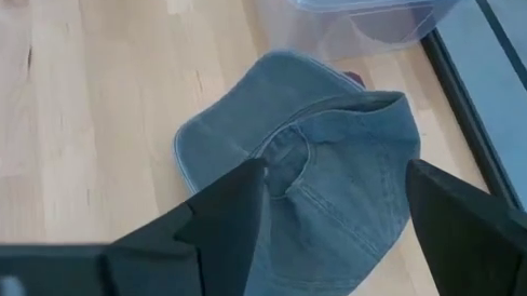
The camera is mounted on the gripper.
Input: Is the grey hat at column 306, row 197 inside 300 mm of the manipulator's finger tips?
Output: yes
